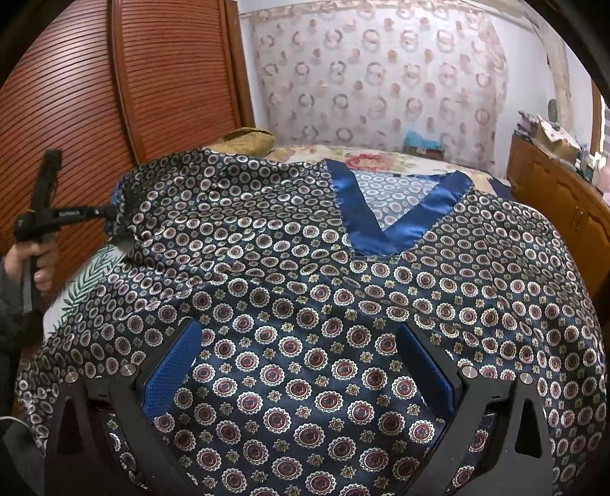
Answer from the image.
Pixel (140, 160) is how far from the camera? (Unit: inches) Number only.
27.7
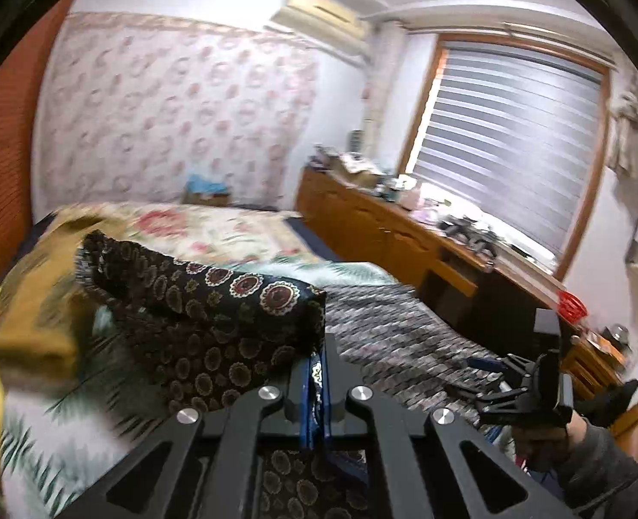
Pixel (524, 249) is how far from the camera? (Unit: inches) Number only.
49.8
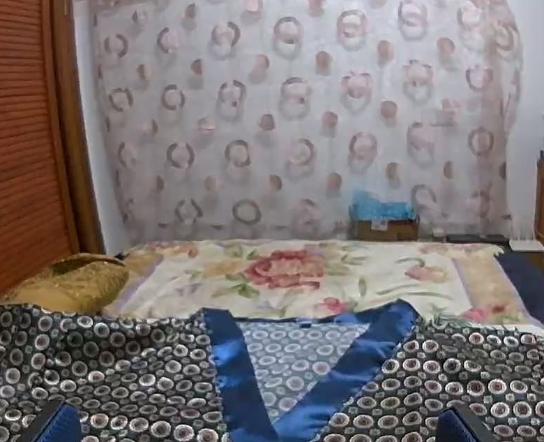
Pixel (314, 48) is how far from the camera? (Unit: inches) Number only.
78.4
